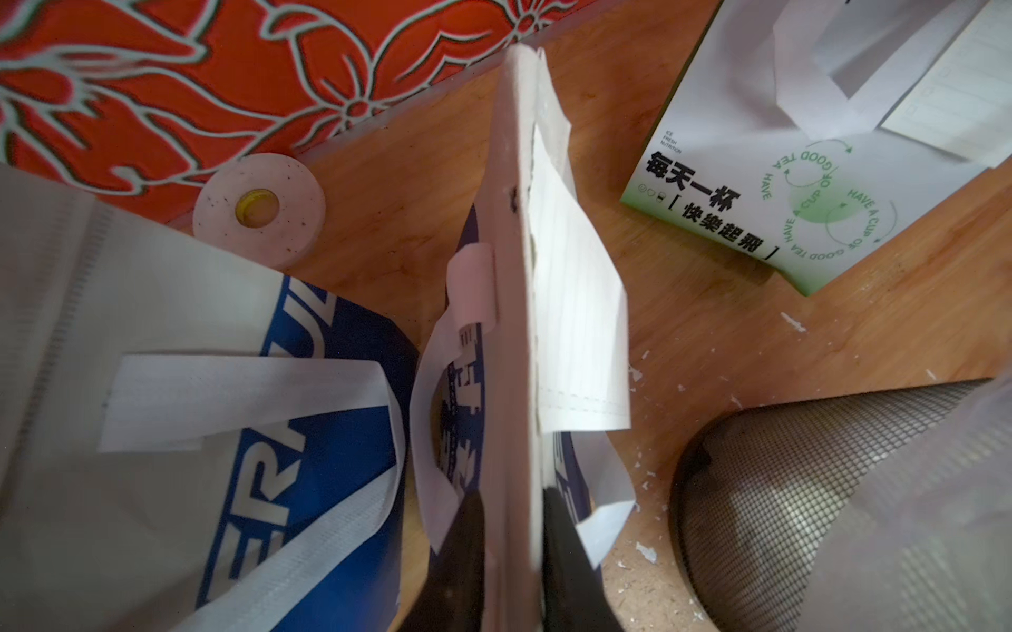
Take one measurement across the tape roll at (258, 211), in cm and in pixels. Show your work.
Physical size ≈ 12.4 cm
Opposite edges: (206, 184), (321, 228)
Size in the image = √((321 − 206)² + (228 − 184)²) = 123 px
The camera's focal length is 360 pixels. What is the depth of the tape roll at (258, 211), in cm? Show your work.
Depth = focal length × physical size ÷ size in the image = 360 × 12.4 ÷ 123 = 36.3 cm
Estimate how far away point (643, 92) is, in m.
0.42
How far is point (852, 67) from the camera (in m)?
0.22
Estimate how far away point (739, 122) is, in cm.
26.3
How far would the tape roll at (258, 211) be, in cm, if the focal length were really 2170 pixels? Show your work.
Depth = focal length × physical size ÷ size in the image = 2170 × 12.4 ÷ 123 = 218.8 cm
